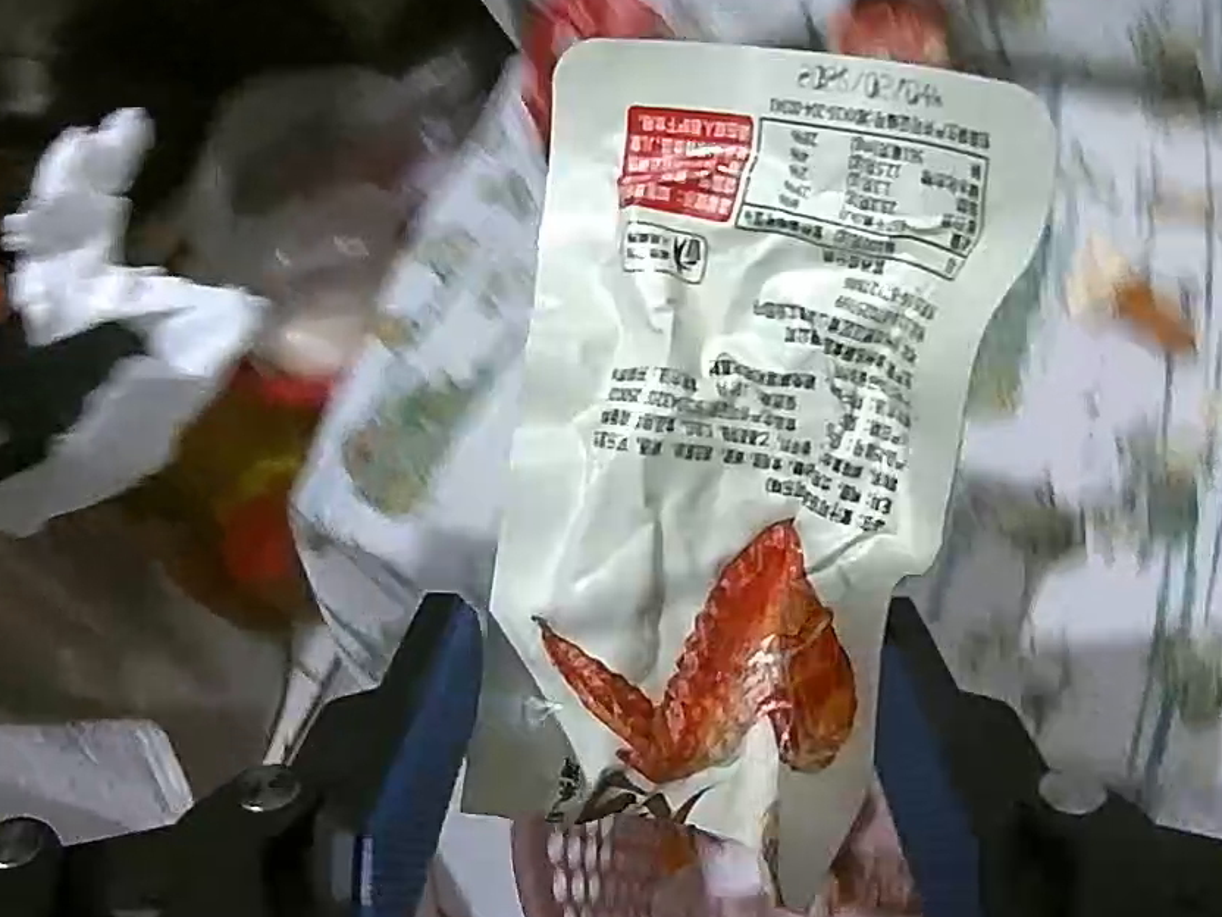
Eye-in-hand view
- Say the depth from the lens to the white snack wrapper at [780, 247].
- Looks like 128 mm.
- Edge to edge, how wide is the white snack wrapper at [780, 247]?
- Probably around 64 mm.
